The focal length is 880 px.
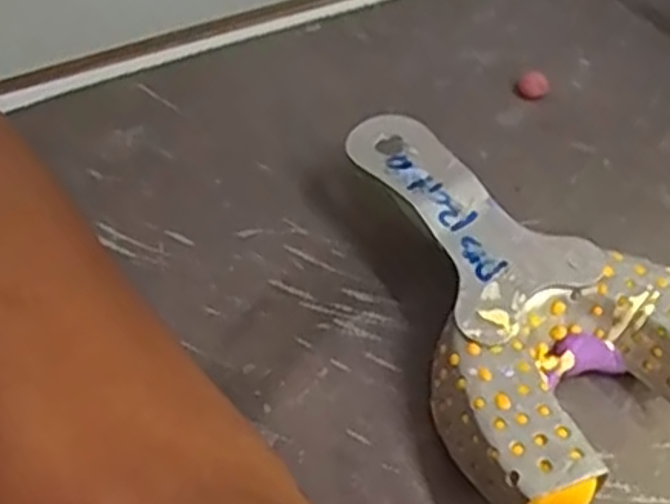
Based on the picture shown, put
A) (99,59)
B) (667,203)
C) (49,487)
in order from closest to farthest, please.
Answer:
1. (49,487)
2. (667,203)
3. (99,59)

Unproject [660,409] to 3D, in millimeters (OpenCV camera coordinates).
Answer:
(73, 35, 196)

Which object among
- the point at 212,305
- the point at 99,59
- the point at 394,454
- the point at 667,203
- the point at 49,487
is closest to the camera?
the point at 49,487

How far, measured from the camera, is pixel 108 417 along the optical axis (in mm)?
141

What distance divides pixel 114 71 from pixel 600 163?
141mm

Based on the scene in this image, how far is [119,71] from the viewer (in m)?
0.255

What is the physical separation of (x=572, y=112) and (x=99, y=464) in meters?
0.172

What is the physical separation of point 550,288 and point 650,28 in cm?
13.2

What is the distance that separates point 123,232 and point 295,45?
82mm

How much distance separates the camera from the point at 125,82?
251 mm

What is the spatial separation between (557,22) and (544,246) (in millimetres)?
113

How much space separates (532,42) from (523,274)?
0.108 metres

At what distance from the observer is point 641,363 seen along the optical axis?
19.2 centimetres

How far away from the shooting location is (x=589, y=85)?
258 millimetres

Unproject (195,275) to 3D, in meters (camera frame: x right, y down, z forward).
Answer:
(-0.034, 0.006, 0.214)

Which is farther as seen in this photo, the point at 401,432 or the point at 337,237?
the point at 337,237

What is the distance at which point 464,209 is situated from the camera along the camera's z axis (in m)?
0.199

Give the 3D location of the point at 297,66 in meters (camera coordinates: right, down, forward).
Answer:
(-0.011, -0.055, 0.257)

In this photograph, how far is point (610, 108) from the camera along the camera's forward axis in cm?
25.2

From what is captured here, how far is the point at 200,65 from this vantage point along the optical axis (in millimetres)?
256

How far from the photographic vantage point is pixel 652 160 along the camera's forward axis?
24.2 centimetres

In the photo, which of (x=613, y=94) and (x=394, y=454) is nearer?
(x=394, y=454)

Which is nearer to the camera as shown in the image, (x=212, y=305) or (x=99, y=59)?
(x=212, y=305)
